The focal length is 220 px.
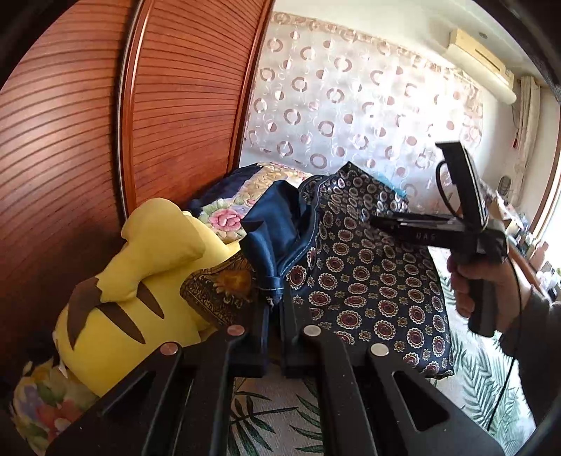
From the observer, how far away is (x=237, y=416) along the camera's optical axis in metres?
0.107

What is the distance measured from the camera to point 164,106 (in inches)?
18.46

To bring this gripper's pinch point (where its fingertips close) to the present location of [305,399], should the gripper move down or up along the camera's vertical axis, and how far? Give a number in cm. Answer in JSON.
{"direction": "down", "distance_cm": 8.2}

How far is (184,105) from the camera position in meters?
0.551

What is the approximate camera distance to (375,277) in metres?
0.158

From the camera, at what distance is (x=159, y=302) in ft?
0.875

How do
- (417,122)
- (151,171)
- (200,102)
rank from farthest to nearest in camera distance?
(417,122) > (200,102) > (151,171)

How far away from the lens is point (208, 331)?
333 millimetres

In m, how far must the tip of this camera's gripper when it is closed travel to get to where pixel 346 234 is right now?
0.088

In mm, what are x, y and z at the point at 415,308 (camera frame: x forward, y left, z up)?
(139, -111, -57)

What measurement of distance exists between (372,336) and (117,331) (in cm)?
26.6

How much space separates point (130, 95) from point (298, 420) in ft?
1.992

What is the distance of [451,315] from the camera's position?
20.9 cm

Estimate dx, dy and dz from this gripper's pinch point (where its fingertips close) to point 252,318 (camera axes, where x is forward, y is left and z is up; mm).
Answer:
(-46, 9, 1)

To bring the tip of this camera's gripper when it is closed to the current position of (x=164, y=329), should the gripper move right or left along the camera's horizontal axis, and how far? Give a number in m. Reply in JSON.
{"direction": "left", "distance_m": 0.150}

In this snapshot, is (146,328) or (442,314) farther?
(146,328)

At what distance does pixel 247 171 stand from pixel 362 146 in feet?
3.735

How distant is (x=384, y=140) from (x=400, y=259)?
180.1 centimetres

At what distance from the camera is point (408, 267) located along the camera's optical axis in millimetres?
173

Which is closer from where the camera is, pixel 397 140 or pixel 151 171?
pixel 151 171

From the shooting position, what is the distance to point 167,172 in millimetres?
617

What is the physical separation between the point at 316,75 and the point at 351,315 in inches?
75.63

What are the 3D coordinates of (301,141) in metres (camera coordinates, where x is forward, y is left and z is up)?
(1.765, -0.233, 0.829)

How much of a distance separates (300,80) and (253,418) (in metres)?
1.999

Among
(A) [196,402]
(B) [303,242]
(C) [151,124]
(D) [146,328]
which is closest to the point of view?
(A) [196,402]

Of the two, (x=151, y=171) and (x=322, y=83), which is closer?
(x=151, y=171)

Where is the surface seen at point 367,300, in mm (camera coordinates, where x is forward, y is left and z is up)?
(140, -66, -46)
